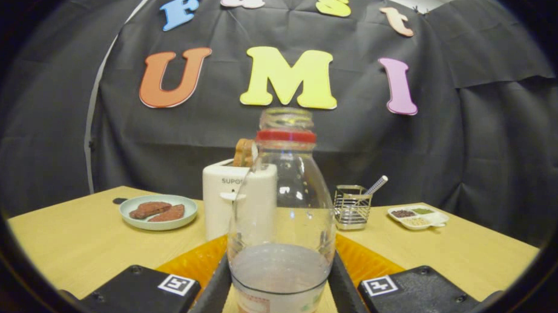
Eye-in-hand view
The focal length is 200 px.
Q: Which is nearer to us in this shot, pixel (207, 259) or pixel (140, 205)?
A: pixel (207, 259)
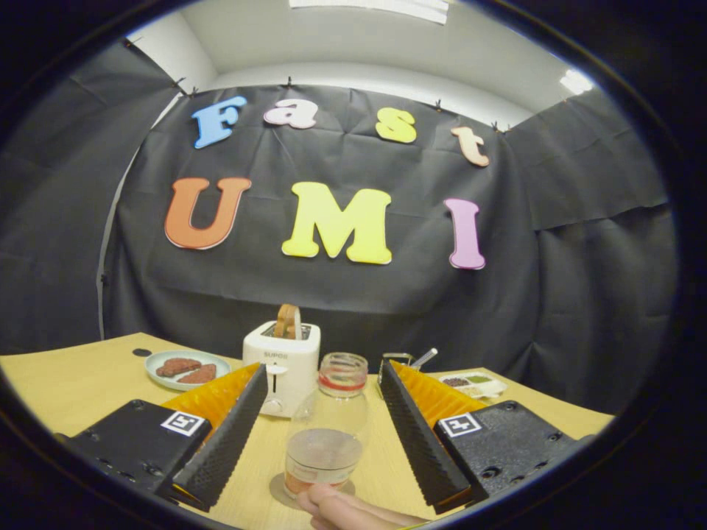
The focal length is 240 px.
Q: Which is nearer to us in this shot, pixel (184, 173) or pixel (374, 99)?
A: pixel (184, 173)
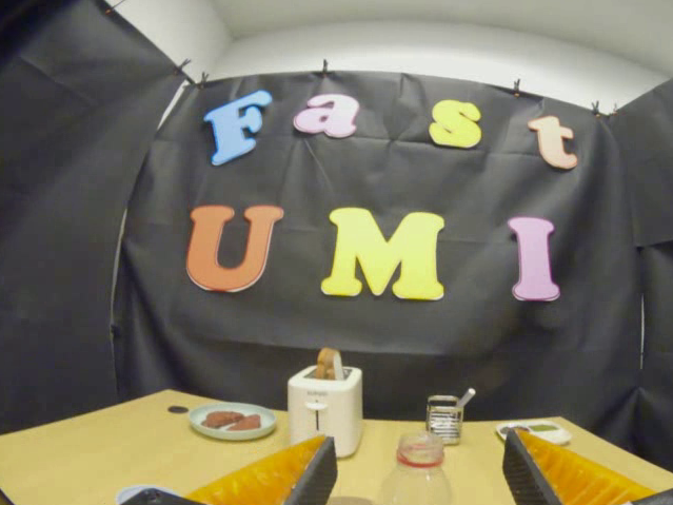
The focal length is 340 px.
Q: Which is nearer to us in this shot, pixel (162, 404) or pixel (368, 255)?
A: pixel (162, 404)
